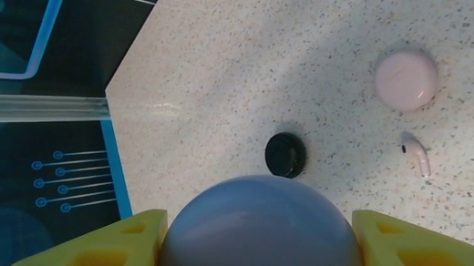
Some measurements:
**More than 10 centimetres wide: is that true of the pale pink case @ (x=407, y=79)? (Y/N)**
N

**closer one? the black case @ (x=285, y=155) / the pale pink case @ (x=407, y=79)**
the pale pink case

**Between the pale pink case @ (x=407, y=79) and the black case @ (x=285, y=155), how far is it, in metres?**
0.145 metres

